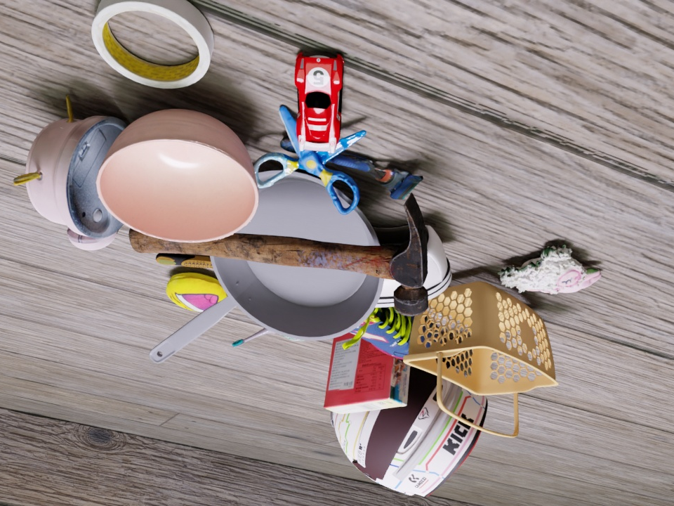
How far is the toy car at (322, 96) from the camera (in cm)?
53.7
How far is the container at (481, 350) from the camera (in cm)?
83.1
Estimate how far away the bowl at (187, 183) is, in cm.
61.1
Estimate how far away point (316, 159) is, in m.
0.599
